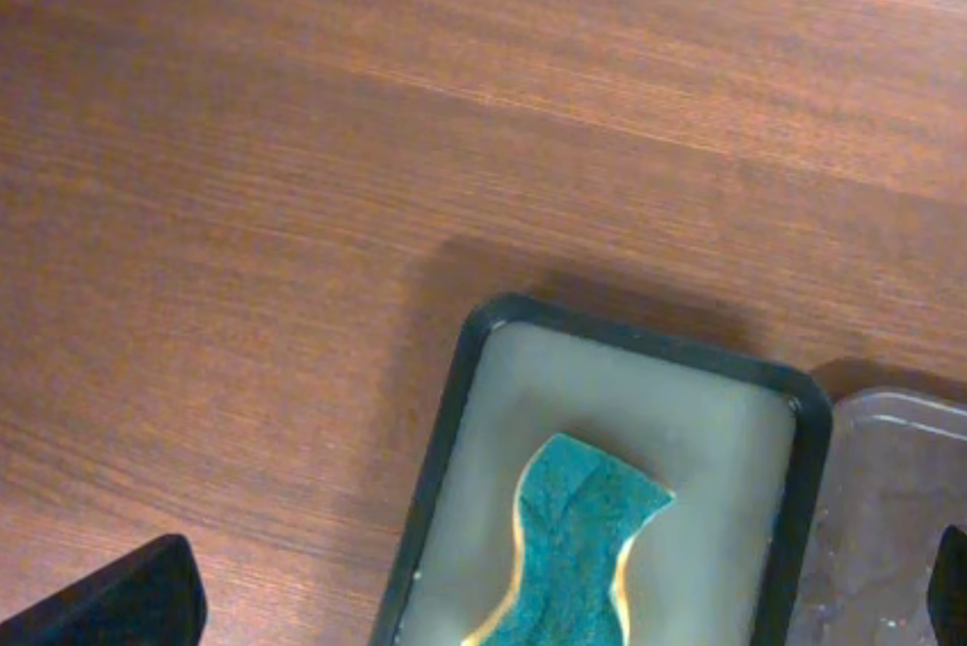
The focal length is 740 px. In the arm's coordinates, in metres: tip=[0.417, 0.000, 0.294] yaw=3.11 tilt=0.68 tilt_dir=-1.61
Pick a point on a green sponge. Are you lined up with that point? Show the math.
Green sponge: at (553, 640)
Where the gripper would land if it went straight down: (563, 506)
Gap right in the image ≈ -0.004 m
Gap up in the image ≈ -0.061 m
Image right, in the arm's axes = (cos(yaw), sin(yaw)) = (cos(3.11), sin(3.11)) = (-1.000, 0.032)
Image up, in the arm's axes = (-sin(yaw), cos(yaw)) = (-0.032, -1.000)
Move = gap right · image right + gap up · image up = -0.004 · (-1.000, 0.032) + (-0.061) · (-0.032, -1.000) = (0.006, 0.061) m
Target = tip + move = (0.417, 0.000) + (0.006, 0.061) = (0.423, 0.061) m
Distance to move = √(0.006² + 0.061²) = 0.061 m
Lined up (within 0.02 m)? 0.061 ≥ 0.02, so no
